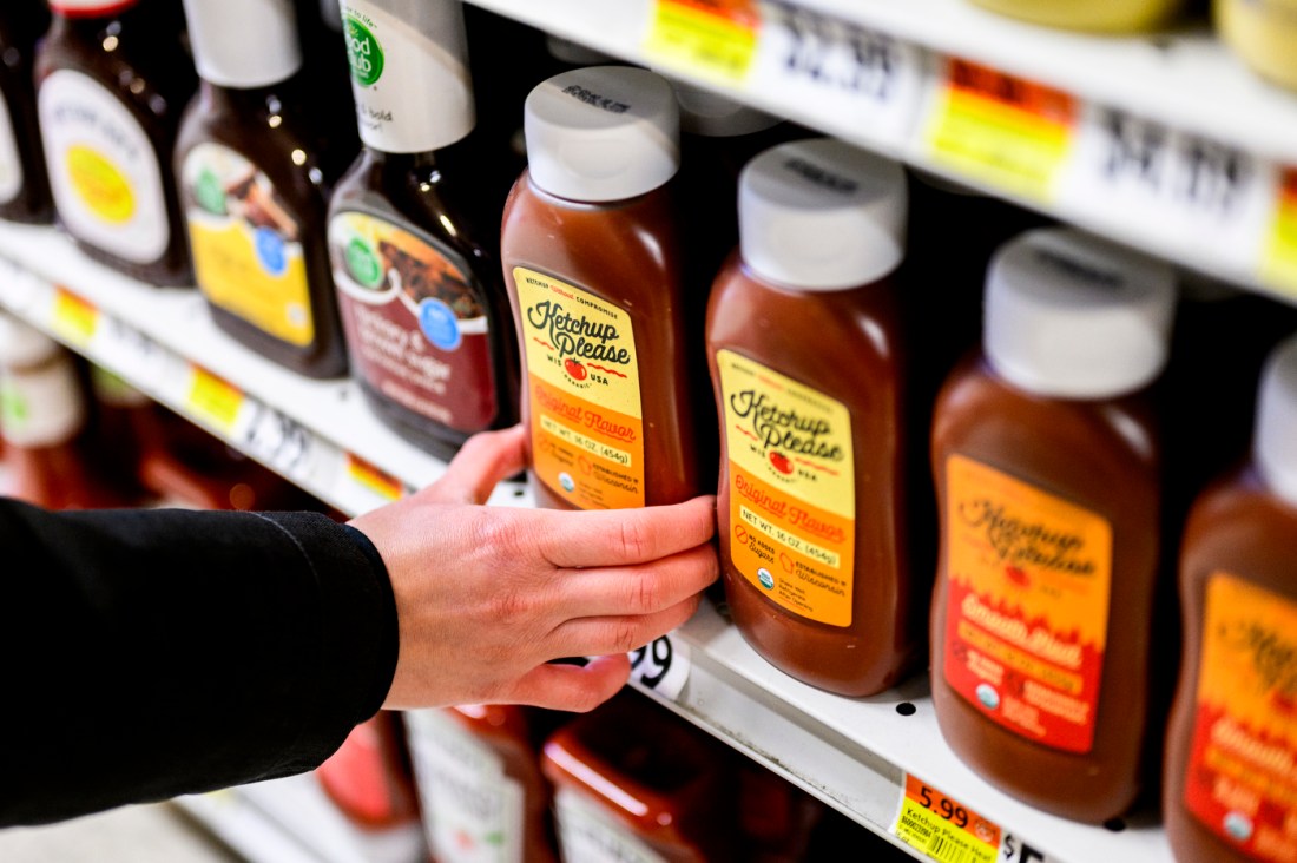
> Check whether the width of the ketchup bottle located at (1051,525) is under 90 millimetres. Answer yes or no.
Yes.
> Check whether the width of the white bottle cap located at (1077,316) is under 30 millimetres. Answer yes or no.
No.
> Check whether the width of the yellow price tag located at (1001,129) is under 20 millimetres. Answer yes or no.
No.
